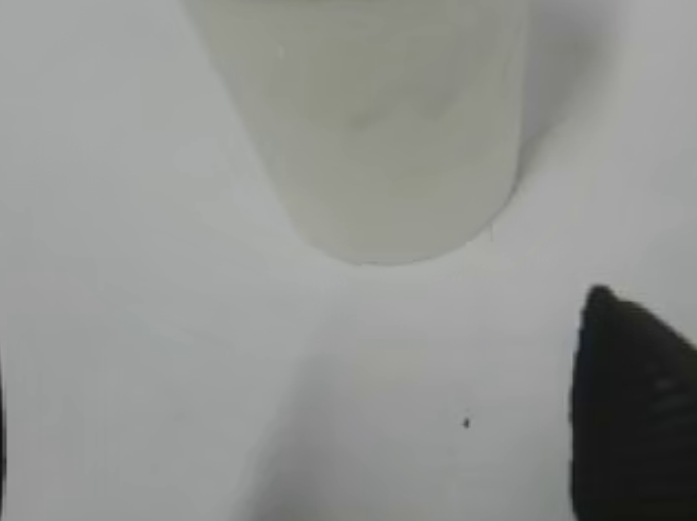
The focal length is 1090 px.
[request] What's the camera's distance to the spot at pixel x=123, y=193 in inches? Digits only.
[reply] 10.1
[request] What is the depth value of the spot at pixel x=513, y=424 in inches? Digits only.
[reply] 7.8
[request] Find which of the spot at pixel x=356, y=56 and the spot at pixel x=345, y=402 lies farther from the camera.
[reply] spot at pixel x=345, y=402
